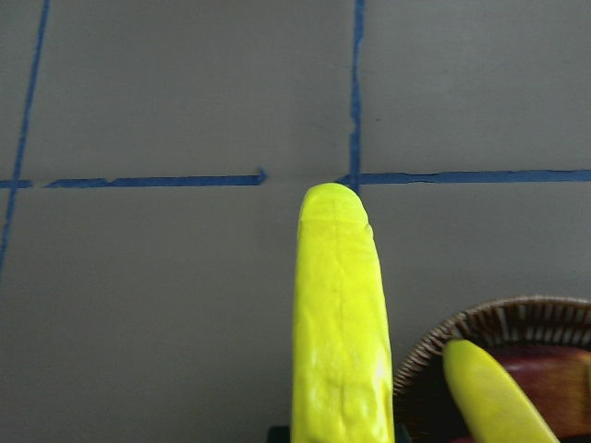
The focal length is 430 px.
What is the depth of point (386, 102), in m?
0.401
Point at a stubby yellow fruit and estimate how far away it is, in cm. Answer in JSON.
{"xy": [342, 403], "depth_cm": 10.8}
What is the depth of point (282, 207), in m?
0.408
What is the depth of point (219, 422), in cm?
38.3
